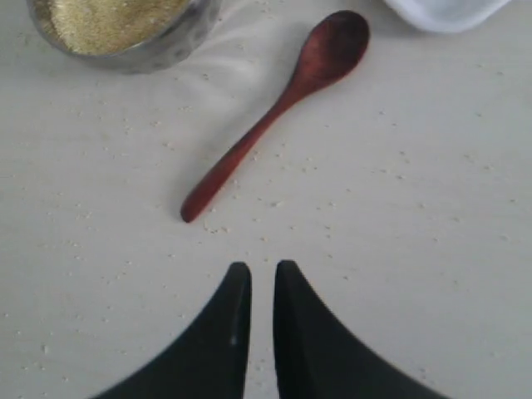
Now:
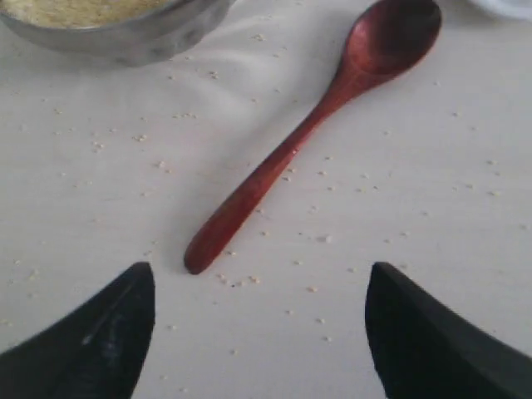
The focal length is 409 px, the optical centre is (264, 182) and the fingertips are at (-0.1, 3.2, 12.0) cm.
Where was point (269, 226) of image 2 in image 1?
[239, 193]
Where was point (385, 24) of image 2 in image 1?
[330, 38]
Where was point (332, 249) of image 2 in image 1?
[280, 212]
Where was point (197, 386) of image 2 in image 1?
[185, 294]
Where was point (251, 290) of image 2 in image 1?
[223, 236]
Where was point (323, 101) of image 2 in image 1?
[280, 100]
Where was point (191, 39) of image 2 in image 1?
[180, 56]
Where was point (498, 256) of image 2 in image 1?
[396, 225]
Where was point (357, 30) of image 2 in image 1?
[311, 42]
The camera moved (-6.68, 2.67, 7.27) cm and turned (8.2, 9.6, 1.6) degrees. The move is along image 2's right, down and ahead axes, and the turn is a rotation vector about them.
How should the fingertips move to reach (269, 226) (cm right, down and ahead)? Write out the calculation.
Match in image 1: (239, 193)
Lens distortion: small
With the camera's turn undone = (239, 193) rotated by (-8.2, -9.6, -1.6) degrees = (169, 255)
Shift in x = 169 − 269 = -100 px
Pixels from centre = 169 − 264 = -95 px
Depth = (focal length × move right − pixels from centre × move ahead) / shift = (409 × (-6.68) − (-95) × 7.27) / (-100) = (-2732.12 − (-690.65)) / (-100) = -2041.47 / (-100) = 20.4 cm
Right of the camera = (x − centre x) × depth / focal length = (269 − 264) × 20.4 / 409 = 0.2 cm
Down from the camera = (y − centre y) × depth / focal length = (226 − 182) × 20.4 / 409 = 2.2 cm
From the fingertips = (right, down, depth) − fingertips = (0.2, 2.2, 20.4) − (-0.1, 3.2, 12.0) = (0.3, -1.0, 8.4) cm
Between the fingers? no
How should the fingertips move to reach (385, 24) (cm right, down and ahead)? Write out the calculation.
Match in image 1: (330, 38)
Lens distortion: small
With the camera's turn undone = (330, 38) rotated by (-8.2, -9.6, -1.6) degrees = (257, 102)
Shift in x = 257 − 385 = -128 px
Pixels from centre = 257 − 264 = -7 px
Depth = (focal length × move right − pixels from centre × move ahead) / shift = (409 × (-6.68) − (-7) × 7.27) / (-128) = (-2732.12 − (-50.89)) / (-128) = -2681.23 / (-128) = 20.9 cm
Right of the camera = (x − centre x) × depth / focal length = (385 − 264) × 20.9 / 409 = 6.2 cm
Down from the camera = (y − centre y) × depth / focal length = (24 − 182) × 20.9 / 409 = -8.1 cm
From the fingertips = (right, down, depth) − fingertips = (6.2, -8.1, 20.9) − (-0.1, 3.2, 12.0) = (6.3, -11.3, 8.9) cm
Between the fingers? no
